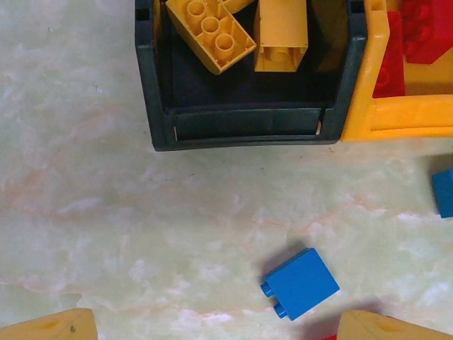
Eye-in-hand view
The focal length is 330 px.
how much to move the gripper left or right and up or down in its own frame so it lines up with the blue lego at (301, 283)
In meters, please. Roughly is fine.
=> right 0.05 m; down 0.08 m
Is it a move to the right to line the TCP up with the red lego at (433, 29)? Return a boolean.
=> true
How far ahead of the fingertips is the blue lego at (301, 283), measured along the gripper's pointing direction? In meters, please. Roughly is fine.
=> 0.09 m
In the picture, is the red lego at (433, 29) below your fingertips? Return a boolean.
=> false
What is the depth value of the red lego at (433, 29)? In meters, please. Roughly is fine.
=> 0.22 m
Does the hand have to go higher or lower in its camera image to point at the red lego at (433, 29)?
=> up
